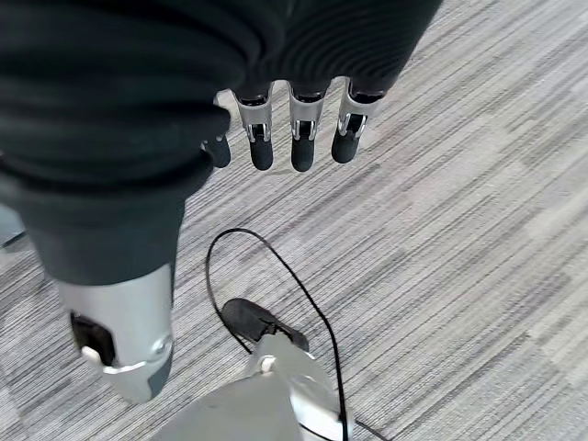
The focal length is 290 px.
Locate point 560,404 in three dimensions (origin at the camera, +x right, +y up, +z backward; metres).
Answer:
(0.518, -0.313, -0.524)

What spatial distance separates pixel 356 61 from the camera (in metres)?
0.09

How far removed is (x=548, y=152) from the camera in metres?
0.61

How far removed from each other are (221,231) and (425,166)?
462 mm

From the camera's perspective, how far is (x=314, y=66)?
85mm

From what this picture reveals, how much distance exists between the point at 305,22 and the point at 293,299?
55.7 centimetres

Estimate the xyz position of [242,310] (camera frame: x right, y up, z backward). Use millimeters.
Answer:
(-75, -150, -573)

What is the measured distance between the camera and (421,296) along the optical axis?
578mm

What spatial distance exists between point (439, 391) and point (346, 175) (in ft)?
1.52

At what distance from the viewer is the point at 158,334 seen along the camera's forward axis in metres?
0.08

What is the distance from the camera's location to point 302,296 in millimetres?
594

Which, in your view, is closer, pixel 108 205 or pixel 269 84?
pixel 108 205

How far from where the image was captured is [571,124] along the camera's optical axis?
2.011ft

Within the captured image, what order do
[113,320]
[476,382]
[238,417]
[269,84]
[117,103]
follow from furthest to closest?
[476,382] > [238,417] > [269,84] > [113,320] > [117,103]

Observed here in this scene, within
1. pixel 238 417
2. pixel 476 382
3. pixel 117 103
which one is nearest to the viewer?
pixel 117 103

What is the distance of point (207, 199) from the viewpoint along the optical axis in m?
0.66

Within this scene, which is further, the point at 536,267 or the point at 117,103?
the point at 536,267

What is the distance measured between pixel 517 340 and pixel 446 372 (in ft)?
0.49

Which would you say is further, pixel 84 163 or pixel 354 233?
pixel 354 233

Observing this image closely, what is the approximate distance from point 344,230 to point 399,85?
0.37 metres

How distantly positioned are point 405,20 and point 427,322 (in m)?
0.60

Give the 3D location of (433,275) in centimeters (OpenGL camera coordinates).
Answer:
(30.7, -8.1, -58.3)

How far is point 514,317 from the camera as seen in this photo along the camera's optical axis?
557 millimetres
